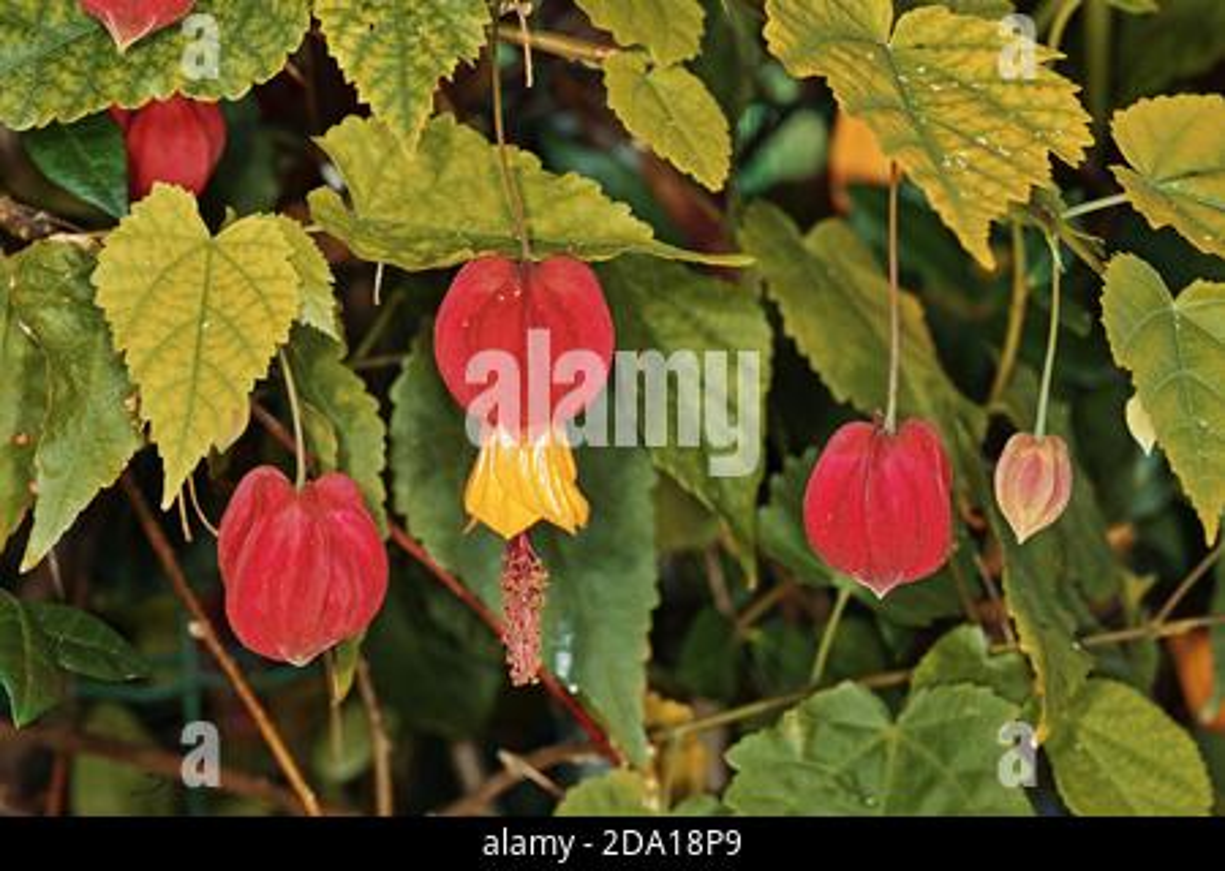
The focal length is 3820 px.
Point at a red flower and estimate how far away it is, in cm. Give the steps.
Position in the image: (300, 564)
Edge pixels: (279, 472), (306, 662)
Size in pixels = √((306 - 279)² + (662 - 472)²) = 192 px
Actual size ≈ 2.7 cm
Distance = focal length · actual size / size in pixels = 3820 · 2.7 / 192 = 53.7 cm
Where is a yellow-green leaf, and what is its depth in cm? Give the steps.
Position in the image: (464, 200)
Edge pixels: (311, 194), (741, 259)
Size in pixels = √((741 - 311)² + (259 - 194)²) = 435 px
Actual size ≈ 6.2 cm
Distance = focal length · actual size / size in pixels = 3820 · 6.2 / 435 = 54.4 cm
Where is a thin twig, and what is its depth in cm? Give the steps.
Position in the image: (219, 646)
Edge pixels: (123, 474), (317, 815)
Size in pixels = √((317 - 123)² + (815 - 474)²) = 392 px
Actual size ≈ 6.5 cm
Distance = focal length · actual size / size in pixels = 3820 · 6.5 / 392 = 63.3 cm
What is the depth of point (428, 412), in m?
0.619
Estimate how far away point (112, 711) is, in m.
0.791
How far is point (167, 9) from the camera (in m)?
0.517
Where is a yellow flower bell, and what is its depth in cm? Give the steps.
Position in the image: (526, 483)
Edge pixels: (469, 477), (583, 496)
Size in pixels = √((583 - 469)² + (496 - 477)²) = 116 px
Actual size ≈ 1.6 cm
Distance = focal length · actual size / size in pixels = 3820 · 1.6 / 116 = 52.7 cm
